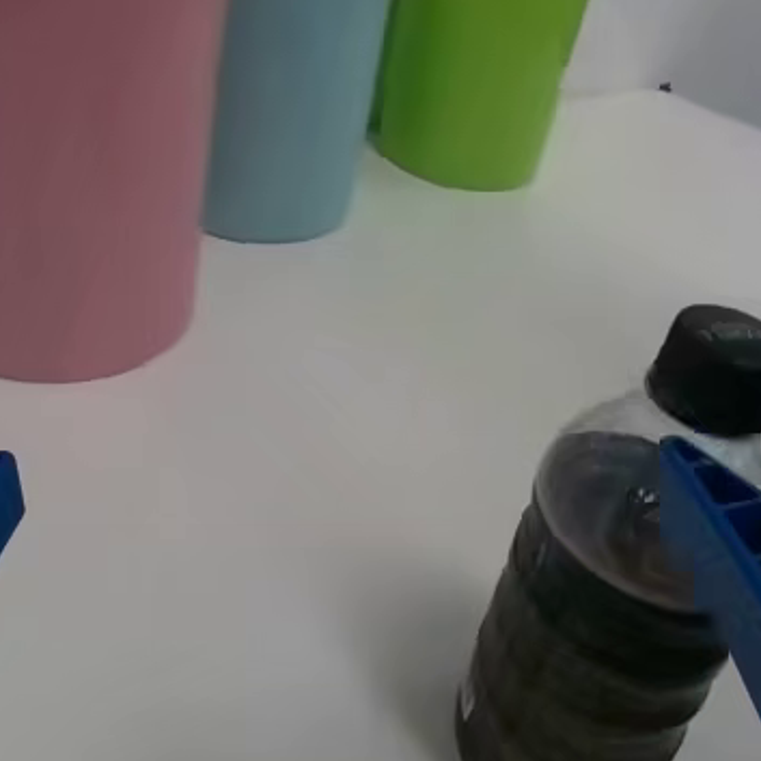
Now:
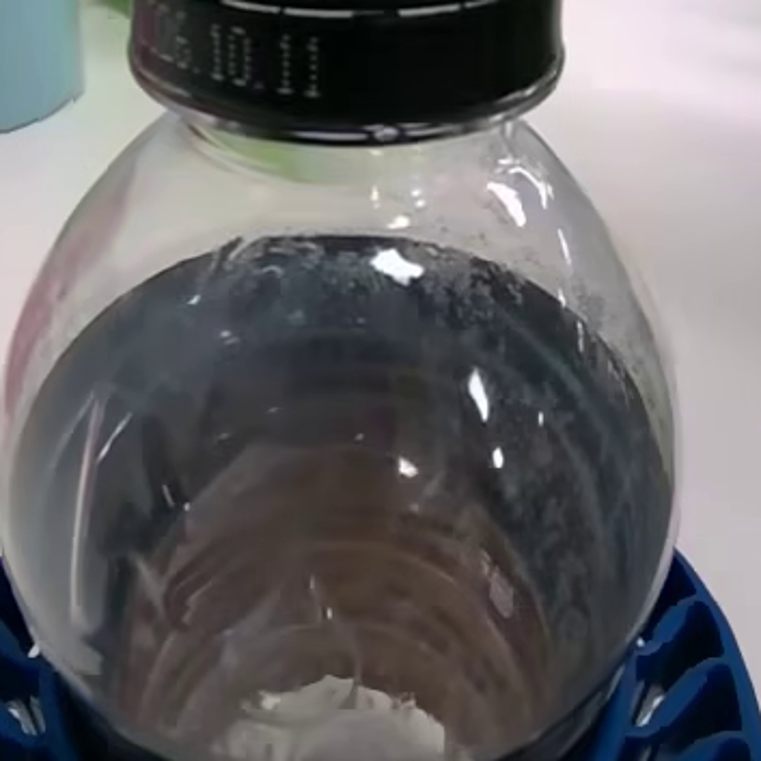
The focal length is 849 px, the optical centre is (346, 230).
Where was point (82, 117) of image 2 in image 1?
[352, 239]
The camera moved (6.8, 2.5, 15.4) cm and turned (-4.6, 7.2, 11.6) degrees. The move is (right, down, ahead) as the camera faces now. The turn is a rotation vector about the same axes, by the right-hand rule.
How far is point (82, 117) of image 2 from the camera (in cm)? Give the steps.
Match in image 1: (352, 239)
Lens distortion: small
With the camera's turn undone = (352, 239) rotated by (4.6, -7.2, -11.6) degrees = (240, 180)
Shift in x = 240 − 82 = 158 px
Pixels from centre = 240 − 346 = -106 px
Depth = (focal length × move right − pixels from centre × move ahead) / shift = (849 × 6.8 − (-106) × 15.4) / 158 = (5773.2 − (-1632.4)) / 158 = 7405.6 / 158 = 46.9 cm
